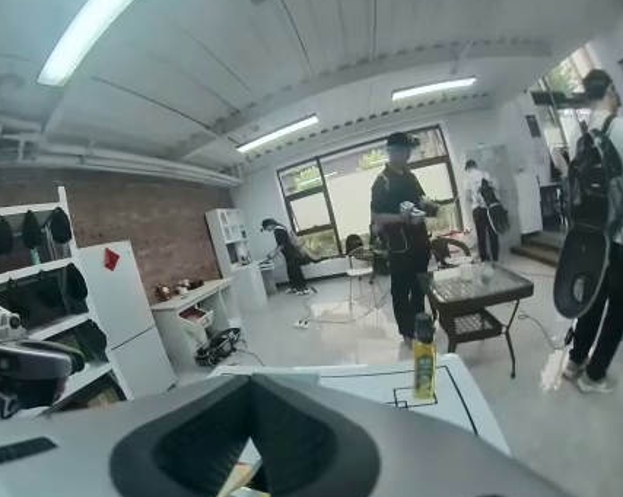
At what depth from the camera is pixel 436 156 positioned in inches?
163.11

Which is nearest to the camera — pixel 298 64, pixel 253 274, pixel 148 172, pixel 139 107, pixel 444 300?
pixel 444 300

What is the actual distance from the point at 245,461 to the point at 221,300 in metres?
2.709

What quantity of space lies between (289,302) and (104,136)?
3.568 m

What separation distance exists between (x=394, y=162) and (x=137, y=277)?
2.374 m

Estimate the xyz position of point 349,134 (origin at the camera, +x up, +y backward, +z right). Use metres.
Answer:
(2.157, -4.125, 0.788)

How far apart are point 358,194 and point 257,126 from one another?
7.715ft

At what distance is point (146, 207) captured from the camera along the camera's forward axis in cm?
240.8

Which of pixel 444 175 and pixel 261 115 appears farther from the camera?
pixel 444 175

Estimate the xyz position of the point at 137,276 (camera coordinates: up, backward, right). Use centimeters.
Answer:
(-22.9, -154.5, -151.9)

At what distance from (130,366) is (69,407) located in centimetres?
65.3

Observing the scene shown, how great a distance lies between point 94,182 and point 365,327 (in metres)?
3.502

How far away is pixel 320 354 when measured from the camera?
6.645 feet

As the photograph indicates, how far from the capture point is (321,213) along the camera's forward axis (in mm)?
4732

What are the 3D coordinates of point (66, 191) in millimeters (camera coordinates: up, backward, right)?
(672, -1342, -2404)

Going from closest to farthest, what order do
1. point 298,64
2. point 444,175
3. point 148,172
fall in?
point 298,64
point 148,172
point 444,175

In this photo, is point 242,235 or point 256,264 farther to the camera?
point 242,235

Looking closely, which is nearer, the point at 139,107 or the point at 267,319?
the point at 139,107

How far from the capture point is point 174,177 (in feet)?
9.527

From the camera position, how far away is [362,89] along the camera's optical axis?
114.85 inches

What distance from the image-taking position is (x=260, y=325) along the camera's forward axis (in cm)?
288.9

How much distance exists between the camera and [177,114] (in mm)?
2033

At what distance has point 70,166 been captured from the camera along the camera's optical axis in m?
1.293
